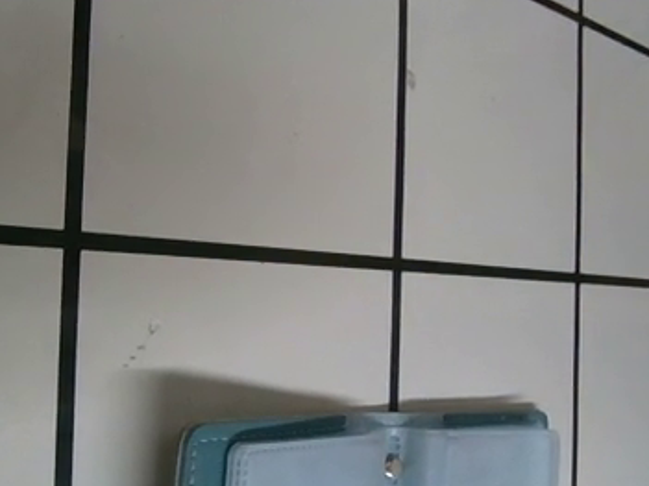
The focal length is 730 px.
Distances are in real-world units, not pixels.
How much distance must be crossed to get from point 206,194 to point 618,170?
0.653ft

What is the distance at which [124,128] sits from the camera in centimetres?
16.0

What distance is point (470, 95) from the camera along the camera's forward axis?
0.799 ft

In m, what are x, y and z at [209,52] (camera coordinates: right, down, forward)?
(-0.028, -0.046, 0.176)

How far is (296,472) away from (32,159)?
0.09 meters

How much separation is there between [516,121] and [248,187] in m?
0.12

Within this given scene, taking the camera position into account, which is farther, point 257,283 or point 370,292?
point 370,292

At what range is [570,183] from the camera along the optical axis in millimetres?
281

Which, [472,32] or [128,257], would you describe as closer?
[128,257]

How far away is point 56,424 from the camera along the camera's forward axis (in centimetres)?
14.7

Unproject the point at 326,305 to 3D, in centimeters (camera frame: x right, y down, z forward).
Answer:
(0.0, 1.7, 19.8)

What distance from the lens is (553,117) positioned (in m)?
0.28

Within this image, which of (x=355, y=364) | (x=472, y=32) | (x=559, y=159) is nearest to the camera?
(x=355, y=364)

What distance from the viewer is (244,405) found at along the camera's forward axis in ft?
0.59

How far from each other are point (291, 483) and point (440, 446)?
0.06m

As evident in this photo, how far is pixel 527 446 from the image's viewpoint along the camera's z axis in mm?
233

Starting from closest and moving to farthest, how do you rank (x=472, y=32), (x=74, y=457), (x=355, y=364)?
(x=74, y=457) → (x=355, y=364) → (x=472, y=32)

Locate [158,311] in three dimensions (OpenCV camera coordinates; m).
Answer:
(-0.038, 0.016, 0.164)

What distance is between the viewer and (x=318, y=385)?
19.5 centimetres

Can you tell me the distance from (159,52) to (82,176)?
0.04m

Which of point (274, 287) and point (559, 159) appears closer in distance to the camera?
point (274, 287)

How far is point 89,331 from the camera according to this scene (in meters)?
0.15

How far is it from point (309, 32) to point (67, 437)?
11.9 centimetres
